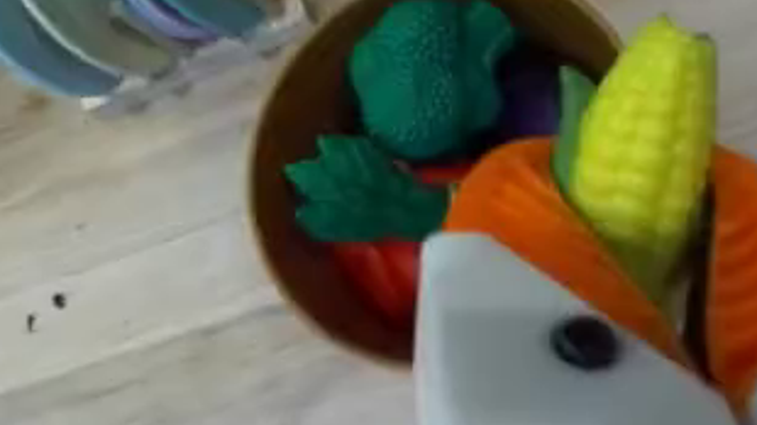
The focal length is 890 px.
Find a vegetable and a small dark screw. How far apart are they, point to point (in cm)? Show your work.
Vegetable: pixel (438, 42), depth: about 29.2 cm
Small dark screw: pixel (584, 343), depth: about 11.3 cm
Difference in the image plane: about 5.6 cm
Depth difference = 29.2 - 11.3 = 17.9 cm
Total distance = sqrt(difference in the image plane^2 + depth difference^2) = sqrt(5.6^2 + 17.9^2) = 18.8 cm
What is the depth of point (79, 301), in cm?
43.4
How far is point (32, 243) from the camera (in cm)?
45.4
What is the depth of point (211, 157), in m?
0.434
